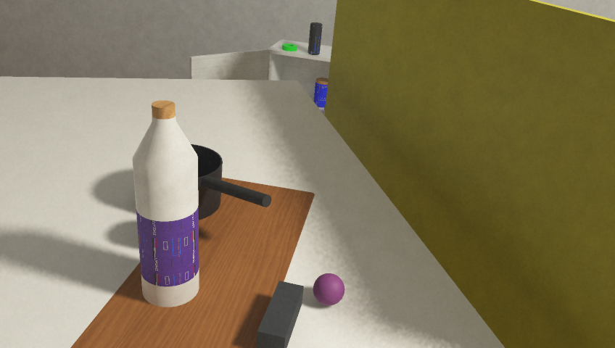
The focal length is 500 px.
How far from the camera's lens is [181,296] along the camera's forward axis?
76.5 centimetres

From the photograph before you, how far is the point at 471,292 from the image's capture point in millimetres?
1055

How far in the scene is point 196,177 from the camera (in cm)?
70.5

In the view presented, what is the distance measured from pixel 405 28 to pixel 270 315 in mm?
880

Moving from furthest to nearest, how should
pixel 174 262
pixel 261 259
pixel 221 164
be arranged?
pixel 221 164 > pixel 261 259 > pixel 174 262

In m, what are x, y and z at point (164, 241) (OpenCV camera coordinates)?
(-0.202, 0.095, 0.709)

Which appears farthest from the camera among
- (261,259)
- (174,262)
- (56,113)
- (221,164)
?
(56,113)

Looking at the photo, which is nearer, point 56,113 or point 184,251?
point 184,251

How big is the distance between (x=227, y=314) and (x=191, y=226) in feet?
0.49

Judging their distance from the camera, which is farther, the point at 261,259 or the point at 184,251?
the point at 261,259

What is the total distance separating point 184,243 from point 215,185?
21.2 cm

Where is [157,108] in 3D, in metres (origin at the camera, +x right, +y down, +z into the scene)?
(-0.196, -0.085, 0.651)

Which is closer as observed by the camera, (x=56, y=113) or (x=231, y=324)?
(x=231, y=324)

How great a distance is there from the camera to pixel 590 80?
737mm

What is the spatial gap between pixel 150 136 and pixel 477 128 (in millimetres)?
655

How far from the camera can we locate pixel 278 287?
30.32 inches

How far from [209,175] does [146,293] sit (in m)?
0.27

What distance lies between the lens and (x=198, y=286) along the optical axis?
0.80 meters

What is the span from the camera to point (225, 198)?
1071mm

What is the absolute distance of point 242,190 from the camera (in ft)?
2.88

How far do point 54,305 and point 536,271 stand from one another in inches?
30.80

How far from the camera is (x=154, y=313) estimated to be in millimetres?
750

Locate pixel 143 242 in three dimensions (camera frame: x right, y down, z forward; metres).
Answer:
(-0.237, 0.099, 0.722)
